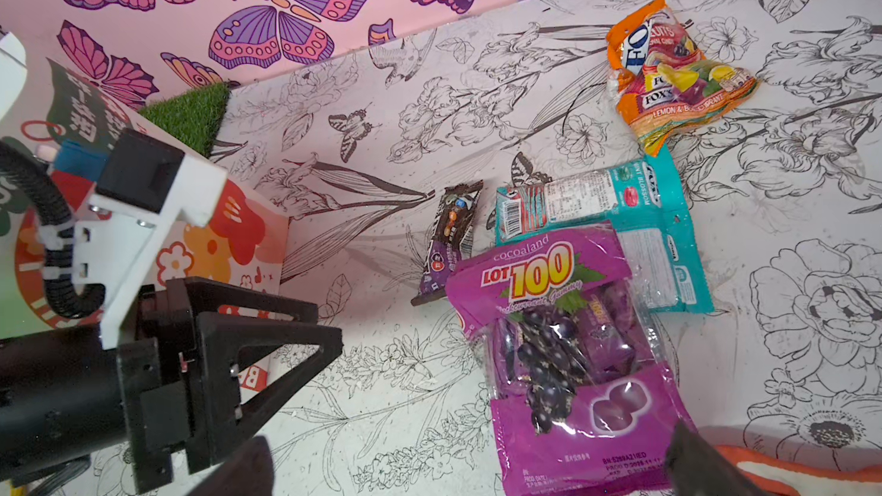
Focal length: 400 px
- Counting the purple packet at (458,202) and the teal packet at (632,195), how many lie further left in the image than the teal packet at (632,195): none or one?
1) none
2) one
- 2
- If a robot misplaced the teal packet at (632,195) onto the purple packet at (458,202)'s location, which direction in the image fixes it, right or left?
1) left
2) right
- 2
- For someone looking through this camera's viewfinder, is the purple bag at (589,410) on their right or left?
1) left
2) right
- 2
